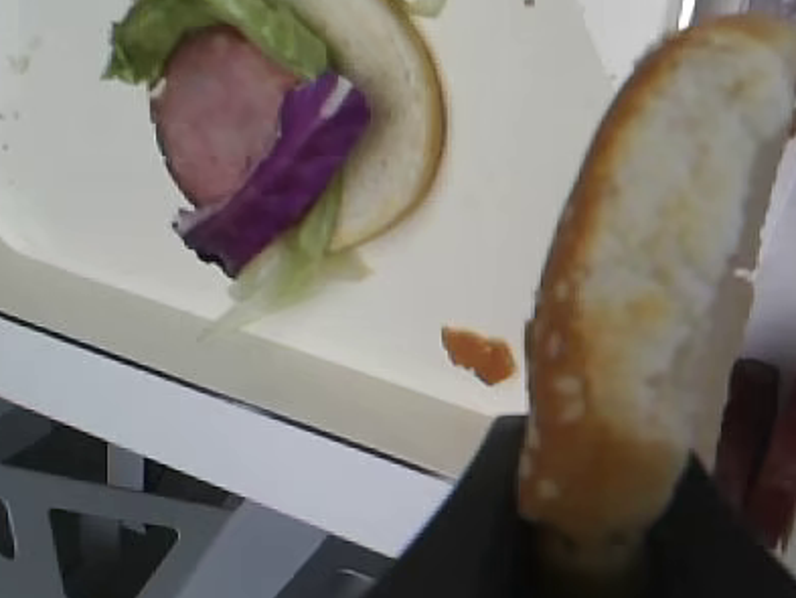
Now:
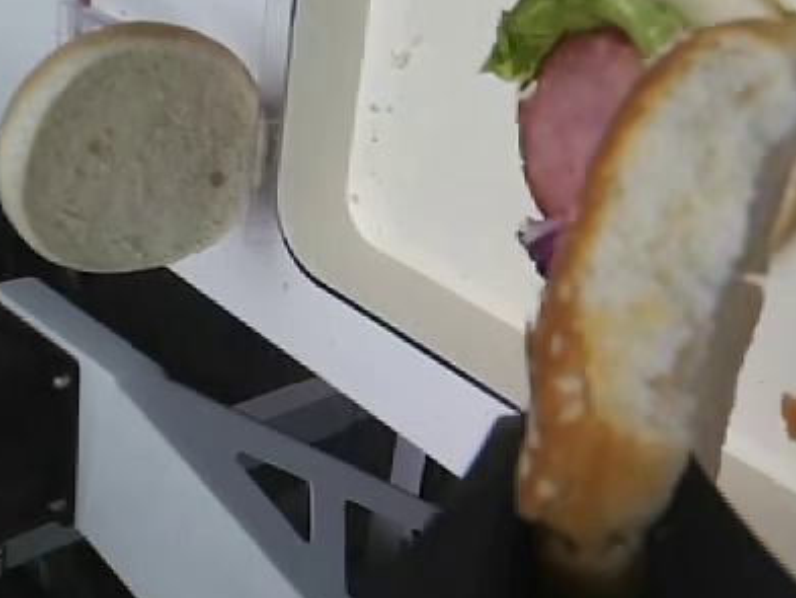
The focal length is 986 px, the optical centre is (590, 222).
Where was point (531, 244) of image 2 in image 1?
[187, 233]
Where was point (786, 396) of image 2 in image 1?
[445, 328]
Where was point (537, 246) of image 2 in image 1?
[194, 235]
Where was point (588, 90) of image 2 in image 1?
[217, 85]
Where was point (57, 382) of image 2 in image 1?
out of view
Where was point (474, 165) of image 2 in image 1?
[120, 162]
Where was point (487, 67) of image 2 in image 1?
[108, 74]
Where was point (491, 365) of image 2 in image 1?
[170, 354]
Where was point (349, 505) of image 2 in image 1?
[54, 513]
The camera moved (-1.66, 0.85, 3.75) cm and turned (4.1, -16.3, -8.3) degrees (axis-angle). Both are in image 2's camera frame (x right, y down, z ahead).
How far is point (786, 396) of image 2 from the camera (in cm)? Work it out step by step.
In image 1: (445, 328)
Lens distortion: small
Corrected for the turn = (445, 328) rotated by (-4.1, 16.3, 8.3) degrees = (707, 398)
Shift in x = 707 - 786 = -79 px
Pixels from centre = 707 - 590 = 117 px
Depth = (focal length · move right - pixels from centre · move ahead) / shift = (986 · (-1.66) - 117 · 3.75) / (-79) = (-1636.76 - 438.75) / (-79) = -2075.51 / (-79) = 26.3 cm
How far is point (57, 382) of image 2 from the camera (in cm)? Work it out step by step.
In image 1: out of view, so can't triangulate
Depth ≈ 46.5 cm
